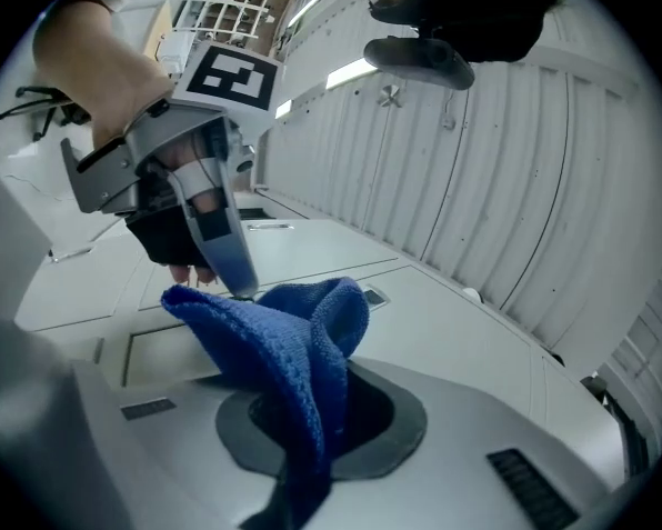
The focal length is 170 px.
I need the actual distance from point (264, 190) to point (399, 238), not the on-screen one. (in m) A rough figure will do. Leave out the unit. 3.86
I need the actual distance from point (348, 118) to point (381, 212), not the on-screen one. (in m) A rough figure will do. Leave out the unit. 1.30
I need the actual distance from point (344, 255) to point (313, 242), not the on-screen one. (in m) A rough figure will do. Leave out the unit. 0.07
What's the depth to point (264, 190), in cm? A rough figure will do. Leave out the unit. 403
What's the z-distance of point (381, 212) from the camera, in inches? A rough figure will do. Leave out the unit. 64
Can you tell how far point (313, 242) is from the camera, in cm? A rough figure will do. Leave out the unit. 33
